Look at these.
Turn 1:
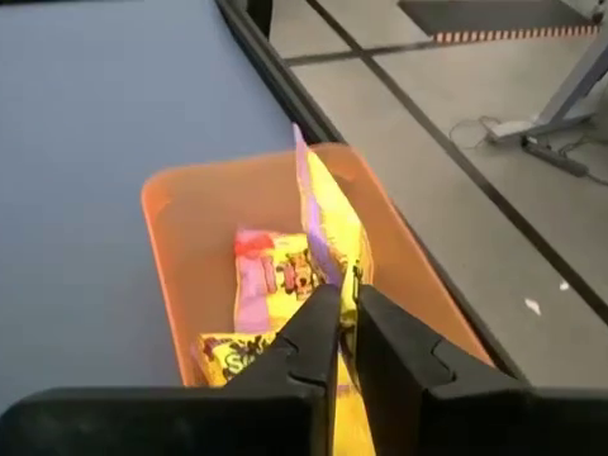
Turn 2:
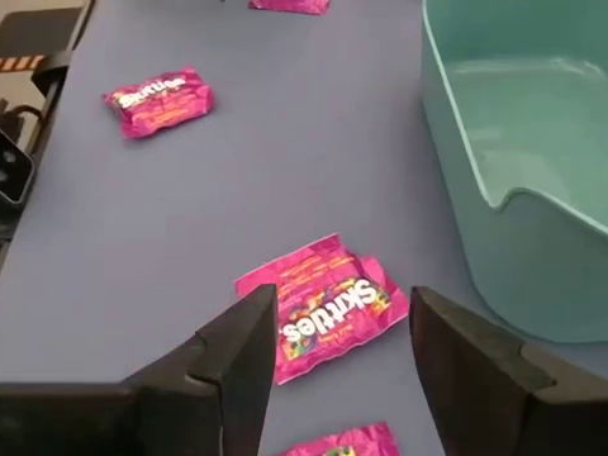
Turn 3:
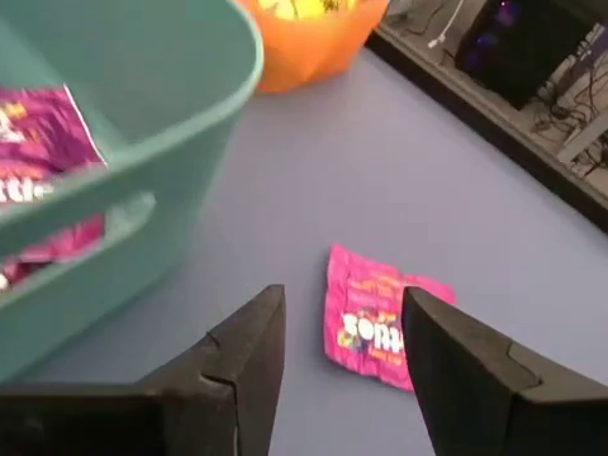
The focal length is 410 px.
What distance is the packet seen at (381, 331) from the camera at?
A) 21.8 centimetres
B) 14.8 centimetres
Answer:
A
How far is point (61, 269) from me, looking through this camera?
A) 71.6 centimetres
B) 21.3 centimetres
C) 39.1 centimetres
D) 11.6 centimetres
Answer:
D
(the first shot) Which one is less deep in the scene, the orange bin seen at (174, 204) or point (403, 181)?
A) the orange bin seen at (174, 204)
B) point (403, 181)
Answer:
A
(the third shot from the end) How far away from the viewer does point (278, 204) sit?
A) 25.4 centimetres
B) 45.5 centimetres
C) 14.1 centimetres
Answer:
A
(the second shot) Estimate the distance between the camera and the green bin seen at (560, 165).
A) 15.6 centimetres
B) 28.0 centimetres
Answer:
B
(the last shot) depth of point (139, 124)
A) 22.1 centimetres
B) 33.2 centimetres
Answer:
A
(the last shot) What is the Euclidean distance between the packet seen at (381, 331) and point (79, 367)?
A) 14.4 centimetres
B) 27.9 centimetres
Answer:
A
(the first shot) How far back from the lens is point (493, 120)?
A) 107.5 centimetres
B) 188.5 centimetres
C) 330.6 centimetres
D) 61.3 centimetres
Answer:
B
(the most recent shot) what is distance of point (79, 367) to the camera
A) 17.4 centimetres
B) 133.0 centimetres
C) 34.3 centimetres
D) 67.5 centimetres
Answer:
A
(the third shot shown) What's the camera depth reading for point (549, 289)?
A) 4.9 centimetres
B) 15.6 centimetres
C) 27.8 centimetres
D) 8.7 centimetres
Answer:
C
